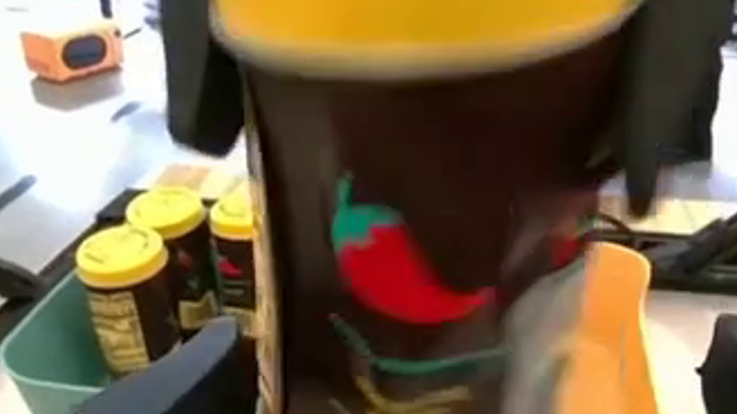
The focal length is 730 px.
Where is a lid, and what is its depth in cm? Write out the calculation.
Pixel: (119, 253)
Endpoints: (77, 256), (166, 256)
Apparent size = 166 − 77 = 89 px
True size ≈ 5.0 cm
Depth = focal length × true size / apparent size = 730 × 5.0 / 89 = 41.0 cm
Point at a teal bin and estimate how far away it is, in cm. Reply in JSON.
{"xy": [50, 354], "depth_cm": 42.2}
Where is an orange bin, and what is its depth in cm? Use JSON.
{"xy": [612, 399], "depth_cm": 47.2}
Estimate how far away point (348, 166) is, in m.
0.078
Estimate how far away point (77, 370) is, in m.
0.445
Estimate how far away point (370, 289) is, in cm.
8.4
